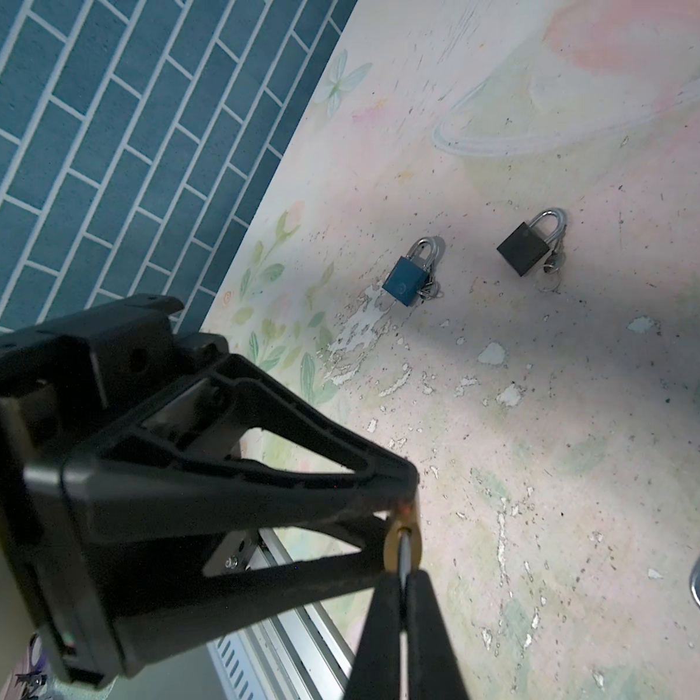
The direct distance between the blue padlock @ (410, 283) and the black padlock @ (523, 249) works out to 10.4 cm.
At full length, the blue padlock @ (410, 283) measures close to 6.0 cm.
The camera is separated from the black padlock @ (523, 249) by 30.5 cm.
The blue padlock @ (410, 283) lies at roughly 36.3 cm from the camera.
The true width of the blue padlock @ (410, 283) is 4.1 cm.
